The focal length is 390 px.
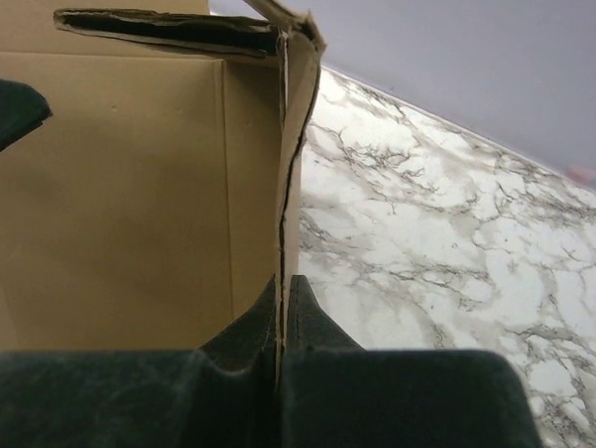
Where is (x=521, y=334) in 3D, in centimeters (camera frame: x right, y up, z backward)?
(26.2, -12.9, -44.4)

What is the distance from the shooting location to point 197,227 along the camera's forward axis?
30.8 centimetres

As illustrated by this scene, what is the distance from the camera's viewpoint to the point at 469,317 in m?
0.443

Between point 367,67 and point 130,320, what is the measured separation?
1.403 feet

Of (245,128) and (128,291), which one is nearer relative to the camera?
(245,128)

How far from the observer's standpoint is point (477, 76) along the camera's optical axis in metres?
0.472

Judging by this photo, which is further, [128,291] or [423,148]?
[423,148]

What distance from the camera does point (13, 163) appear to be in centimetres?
28.8

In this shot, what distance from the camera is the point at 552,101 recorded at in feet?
1.505

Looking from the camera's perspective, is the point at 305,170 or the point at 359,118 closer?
the point at 305,170

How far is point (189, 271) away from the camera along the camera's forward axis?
0.318m

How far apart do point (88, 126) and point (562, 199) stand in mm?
568

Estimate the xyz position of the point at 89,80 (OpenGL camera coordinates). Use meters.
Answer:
(-0.148, 0.102, -0.280)

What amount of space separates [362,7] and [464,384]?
50.9 cm

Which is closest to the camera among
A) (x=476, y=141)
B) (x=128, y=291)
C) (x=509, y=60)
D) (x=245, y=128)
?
(x=245, y=128)

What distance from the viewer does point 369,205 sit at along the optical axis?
1.562ft

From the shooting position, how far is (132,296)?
318 mm

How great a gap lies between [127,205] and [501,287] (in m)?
0.421

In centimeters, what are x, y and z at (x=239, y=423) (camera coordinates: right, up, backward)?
(-0.8, -2.8, -5.3)

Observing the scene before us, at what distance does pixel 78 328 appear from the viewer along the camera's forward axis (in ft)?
1.054

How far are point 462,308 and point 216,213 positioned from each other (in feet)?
1.019

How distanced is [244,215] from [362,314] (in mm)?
198

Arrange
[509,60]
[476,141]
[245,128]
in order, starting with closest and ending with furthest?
[245,128], [509,60], [476,141]
